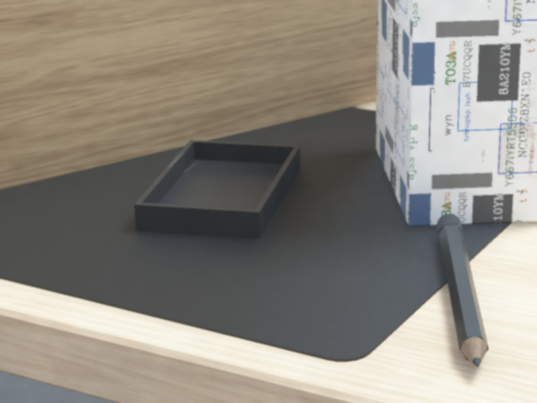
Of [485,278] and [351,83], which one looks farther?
[351,83]

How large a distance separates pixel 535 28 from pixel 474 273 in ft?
0.351

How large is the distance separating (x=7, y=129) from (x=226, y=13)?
0.440 ft

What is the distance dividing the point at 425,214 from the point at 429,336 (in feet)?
0.347

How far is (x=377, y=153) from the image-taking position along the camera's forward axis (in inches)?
26.91

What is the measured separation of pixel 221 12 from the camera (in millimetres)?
691

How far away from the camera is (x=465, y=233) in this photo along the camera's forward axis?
57.9 cm

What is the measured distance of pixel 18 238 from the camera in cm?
58.3

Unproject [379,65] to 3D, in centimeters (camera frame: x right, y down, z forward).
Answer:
(5.5, -6.8, 66.2)

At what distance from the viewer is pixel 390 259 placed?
55.4 cm

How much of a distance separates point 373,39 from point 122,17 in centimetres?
16.6

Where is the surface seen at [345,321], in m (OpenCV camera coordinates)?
(0.029, 0.045, 0.500)

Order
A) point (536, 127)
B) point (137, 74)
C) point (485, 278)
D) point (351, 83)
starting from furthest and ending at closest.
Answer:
point (351, 83)
point (137, 74)
point (536, 127)
point (485, 278)

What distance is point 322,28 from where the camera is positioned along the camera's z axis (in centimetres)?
73.4

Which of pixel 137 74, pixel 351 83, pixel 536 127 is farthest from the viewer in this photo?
pixel 351 83

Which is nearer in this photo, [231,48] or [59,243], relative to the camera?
[59,243]

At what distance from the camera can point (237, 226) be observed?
0.578 meters

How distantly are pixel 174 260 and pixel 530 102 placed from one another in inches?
6.56

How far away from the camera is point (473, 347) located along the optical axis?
0.461 metres

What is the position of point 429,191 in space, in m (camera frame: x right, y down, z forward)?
(0.070, -0.005, 0.582)

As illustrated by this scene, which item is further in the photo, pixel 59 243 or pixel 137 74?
pixel 137 74

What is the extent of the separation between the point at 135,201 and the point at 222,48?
115 mm

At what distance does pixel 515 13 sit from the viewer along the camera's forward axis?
556mm
